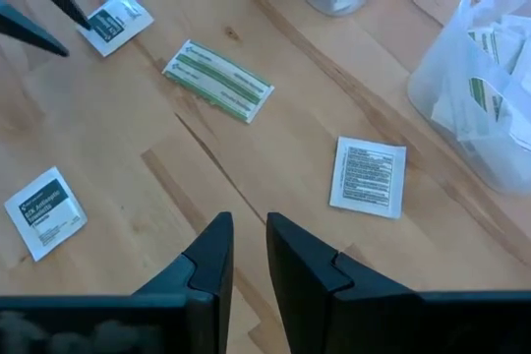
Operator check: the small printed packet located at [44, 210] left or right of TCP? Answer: Confirmed: left.
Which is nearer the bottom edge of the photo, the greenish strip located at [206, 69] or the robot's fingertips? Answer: The robot's fingertips are closer to the bottom edge than the greenish strip located at [206, 69].
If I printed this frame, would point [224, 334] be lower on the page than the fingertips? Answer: Yes.
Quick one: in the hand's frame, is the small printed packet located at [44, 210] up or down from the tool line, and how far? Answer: The gripper should go 6 cm down.
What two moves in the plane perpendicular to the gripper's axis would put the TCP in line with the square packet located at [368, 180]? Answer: It's 10 cm right and 3 cm down in the gripper's frame.
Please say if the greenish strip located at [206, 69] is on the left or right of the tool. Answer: Confirmed: left.
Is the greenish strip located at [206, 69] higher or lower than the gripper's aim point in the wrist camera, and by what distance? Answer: 4 cm up relative to the gripper axis.
